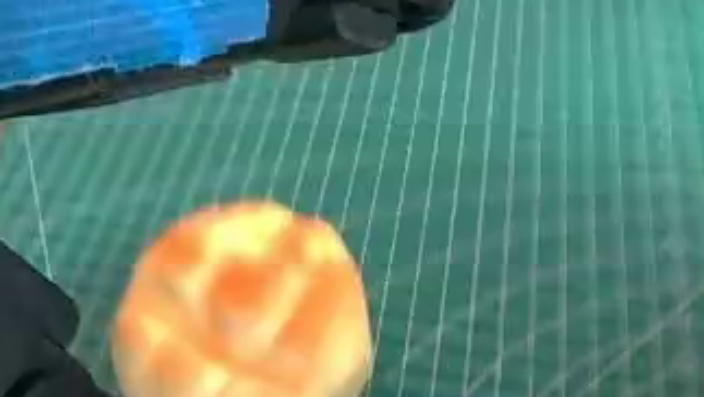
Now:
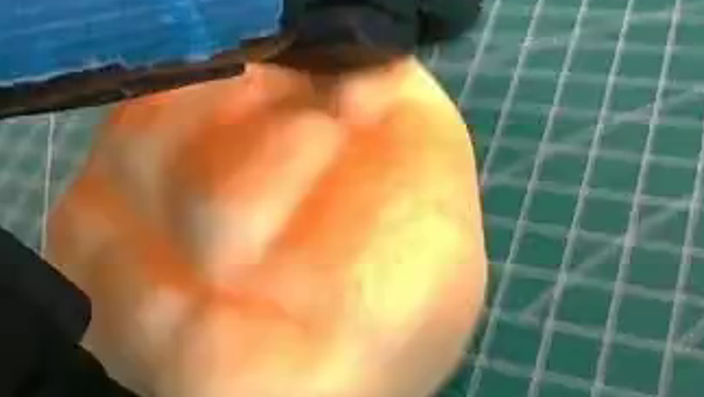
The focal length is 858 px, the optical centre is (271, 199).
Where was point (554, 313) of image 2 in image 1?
[404, 371]
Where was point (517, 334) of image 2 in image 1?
[385, 386]
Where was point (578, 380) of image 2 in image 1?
out of view
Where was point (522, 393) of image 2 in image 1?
out of view
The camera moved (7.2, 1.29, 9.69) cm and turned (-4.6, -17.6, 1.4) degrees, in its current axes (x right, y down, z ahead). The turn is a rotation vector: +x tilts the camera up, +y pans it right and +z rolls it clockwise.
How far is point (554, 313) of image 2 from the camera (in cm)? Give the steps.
Match in image 1: (404, 371)
Lens distortion: small
With the camera's turn undone = (404, 371) rotated by (4.6, 17.6, -1.4) degrees = (697, 307)
Parallax in x = 697 − 554 = 143 px
Pixels from centre = 697 − 271 = 426 px
Depth = (focal length × move right − pixels from centre × move ahead) ÷ parallax = (858 × 7.2 − 426 × 9.69) ÷ 143 = (6177.6 − 4127.94) ÷ 143 = 2049.66 ÷ 143 = 14.3 cm
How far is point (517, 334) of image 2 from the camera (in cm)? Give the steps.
Match in image 1: (385, 386)
Lens distortion: small
With the camera's turn undone = (385, 386) rotated by (4.6, 17.6, -1.4) degrees = (674, 322)
Parallax in x = 674 − 517 = 157 px
Pixels from centre = 674 − 271 = 403 px
Depth = (focal length × move right − pixels from centre × move ahead) ÷ parallax = (858 × 7.2 − 403 × 9.69) ÷ 157 = (6177.6 − 3905.07) ÷ 157 = 2272.53 ÷ 157 = 14.5 cm
